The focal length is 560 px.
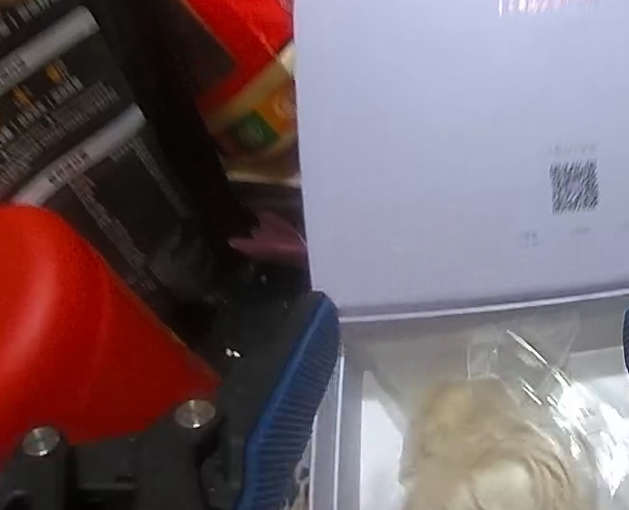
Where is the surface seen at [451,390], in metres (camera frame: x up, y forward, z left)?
(-0.065, 0.255, -0.062)

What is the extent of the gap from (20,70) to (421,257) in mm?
183

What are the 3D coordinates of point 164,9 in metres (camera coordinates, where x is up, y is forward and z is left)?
(0.098, 0.214, 0.068)

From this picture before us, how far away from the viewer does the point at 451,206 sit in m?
0.22

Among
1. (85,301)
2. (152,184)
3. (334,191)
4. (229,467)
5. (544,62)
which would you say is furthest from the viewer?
(152,184)

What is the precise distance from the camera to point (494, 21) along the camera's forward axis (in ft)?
0.67

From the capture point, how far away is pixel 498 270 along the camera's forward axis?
21.4 centimetres

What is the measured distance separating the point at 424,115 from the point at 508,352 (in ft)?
0.35

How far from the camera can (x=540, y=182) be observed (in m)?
0.20

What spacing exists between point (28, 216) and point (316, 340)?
13.6 cm

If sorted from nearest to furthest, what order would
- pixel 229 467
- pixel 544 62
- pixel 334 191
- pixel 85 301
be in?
pixel 229 467
pixel 85 301
pixel 544 62
pixel 334 191

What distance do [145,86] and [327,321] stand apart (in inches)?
6.38

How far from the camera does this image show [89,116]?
0.725ft

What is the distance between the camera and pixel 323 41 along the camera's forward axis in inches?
8.95

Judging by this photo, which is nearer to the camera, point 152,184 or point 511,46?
point 511,46

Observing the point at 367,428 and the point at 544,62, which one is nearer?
the point at 544,62

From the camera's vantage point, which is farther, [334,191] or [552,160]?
[334,191]

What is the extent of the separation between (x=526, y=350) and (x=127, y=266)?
189 millimetres

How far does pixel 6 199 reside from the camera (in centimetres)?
21.8

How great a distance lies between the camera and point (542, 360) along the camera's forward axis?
23.5 centimetres

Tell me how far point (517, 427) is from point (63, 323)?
0.19 m

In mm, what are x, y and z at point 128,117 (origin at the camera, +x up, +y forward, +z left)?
(55, 230, 84)

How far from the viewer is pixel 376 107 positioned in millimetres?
223
